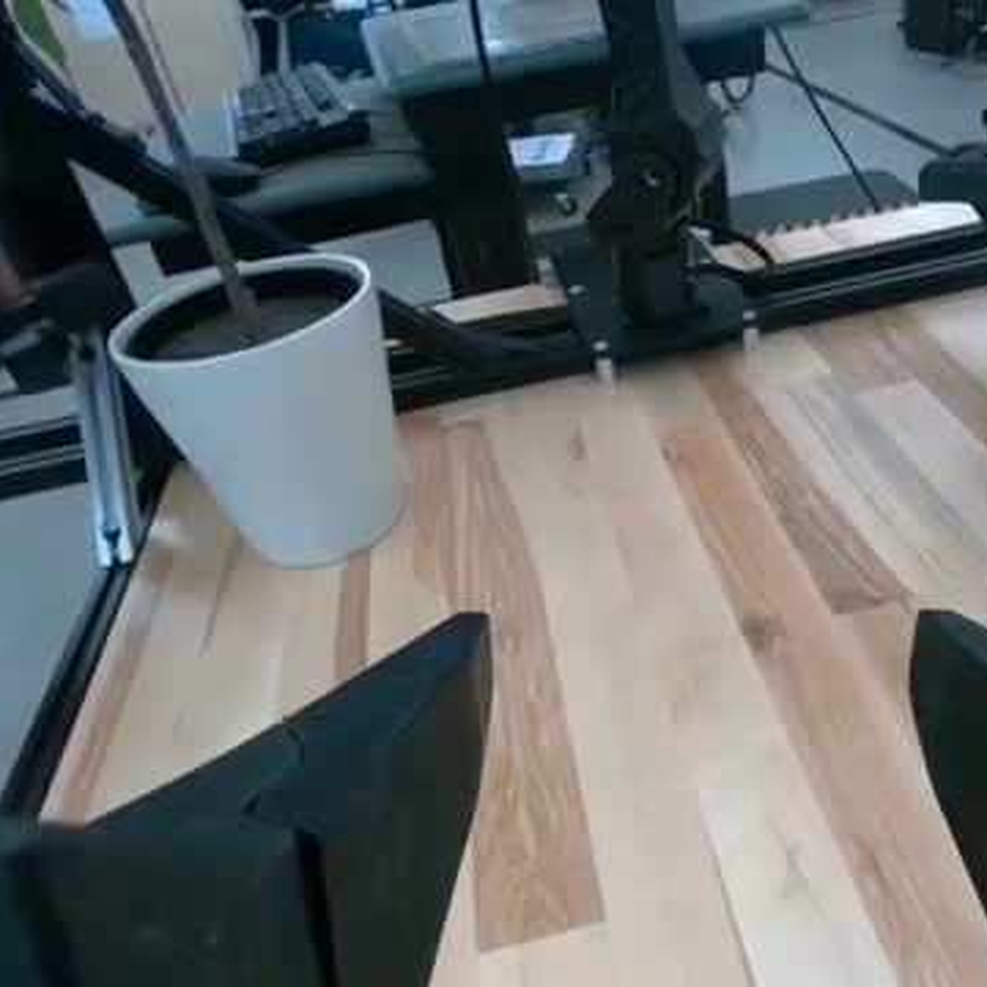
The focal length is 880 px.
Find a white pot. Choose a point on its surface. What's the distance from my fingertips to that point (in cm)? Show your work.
Where the fingertips would meet: pixel (703, 645), depth ~ 10.9 cm
White pot: pixel (270, 398), depth ~ 43.3 cm
Forward = object depth - fingertip depth = 43.3 - 10.9 = 32.4 cm
Right of the fingertips ~ -18.2 cm
Down from the fingertips ~ -6.6 cm
Total distance = sqrt(forward**2 + right**2 + down**2) = sqrt(32.4**2 + (-18.2)**2 + (-6.6)**2) = 37.7 cm
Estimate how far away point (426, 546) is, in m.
0.507
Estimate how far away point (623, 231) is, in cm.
59.9
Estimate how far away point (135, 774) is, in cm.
39.7
